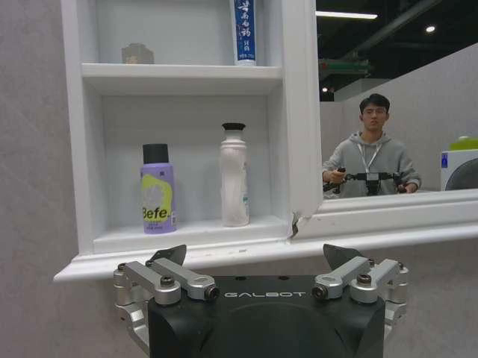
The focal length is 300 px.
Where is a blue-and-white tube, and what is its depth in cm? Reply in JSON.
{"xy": [244, 30], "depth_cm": 41.6}
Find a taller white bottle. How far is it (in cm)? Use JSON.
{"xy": [235, 177], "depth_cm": 39.8}
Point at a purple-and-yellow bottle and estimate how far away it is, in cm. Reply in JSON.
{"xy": [157, 190], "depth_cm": 37.8}
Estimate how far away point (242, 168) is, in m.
0.399
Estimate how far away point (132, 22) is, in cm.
42.7
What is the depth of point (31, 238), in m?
0.421
